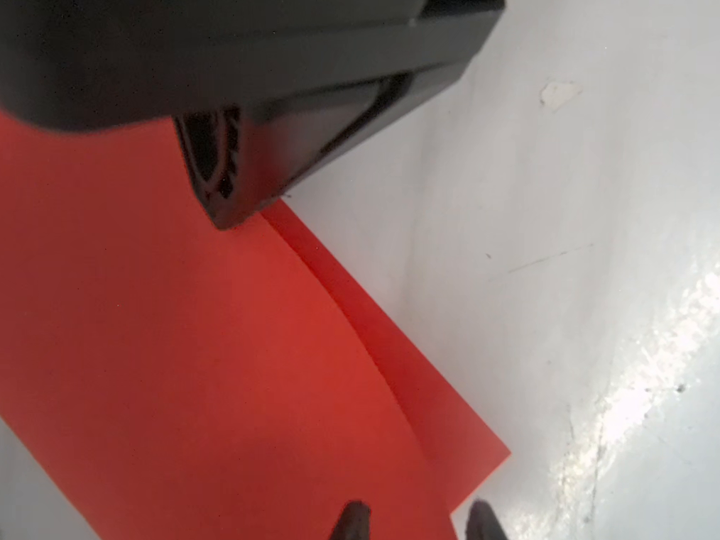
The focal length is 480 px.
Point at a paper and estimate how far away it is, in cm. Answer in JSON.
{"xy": [127, 289], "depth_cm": 13.8}
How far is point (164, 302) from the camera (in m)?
0.137
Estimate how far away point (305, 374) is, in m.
0.134
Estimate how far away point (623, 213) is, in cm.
12.8
